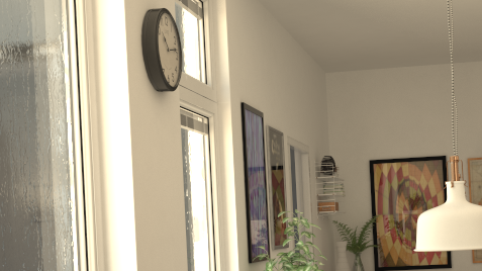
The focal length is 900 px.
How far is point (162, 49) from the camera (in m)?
4.00
